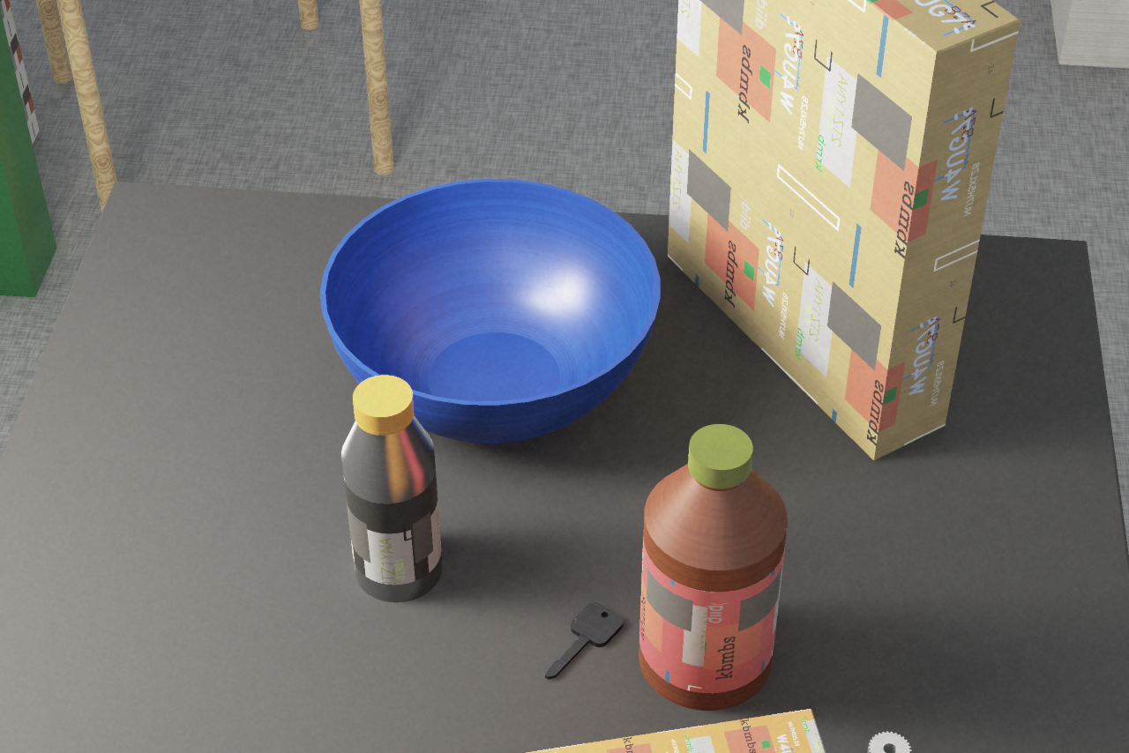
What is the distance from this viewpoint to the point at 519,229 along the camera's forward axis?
48.42 inches

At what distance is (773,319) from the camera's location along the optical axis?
1.19 meters

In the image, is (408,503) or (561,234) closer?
(408,503)

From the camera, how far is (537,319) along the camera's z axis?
1230 millimetres

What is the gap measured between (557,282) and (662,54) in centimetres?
183.7

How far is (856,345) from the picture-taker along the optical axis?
1.12m

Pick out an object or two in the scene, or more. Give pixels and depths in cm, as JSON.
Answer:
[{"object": "bowl", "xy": [493, 305], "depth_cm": 123.6}]

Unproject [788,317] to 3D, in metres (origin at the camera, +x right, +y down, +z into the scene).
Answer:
(0.132, -0.035, 1.177)

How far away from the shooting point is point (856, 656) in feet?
3.46

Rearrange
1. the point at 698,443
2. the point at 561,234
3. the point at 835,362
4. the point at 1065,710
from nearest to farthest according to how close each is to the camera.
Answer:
1. the point at 698,443
2. the point at 1065,710
3. the point at 835,362
4. the point at 561,234

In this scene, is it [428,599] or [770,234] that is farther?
[770,234]

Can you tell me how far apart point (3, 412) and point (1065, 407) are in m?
1.62

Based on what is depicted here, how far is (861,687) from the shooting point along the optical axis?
40.92 inches

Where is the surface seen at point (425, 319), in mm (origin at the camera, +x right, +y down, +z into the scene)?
(-85, -35, 1223)

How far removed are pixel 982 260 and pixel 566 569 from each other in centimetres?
37.0

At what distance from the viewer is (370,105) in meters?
2.73

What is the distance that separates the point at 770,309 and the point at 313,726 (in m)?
0.37

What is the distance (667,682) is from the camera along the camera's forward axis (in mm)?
1025
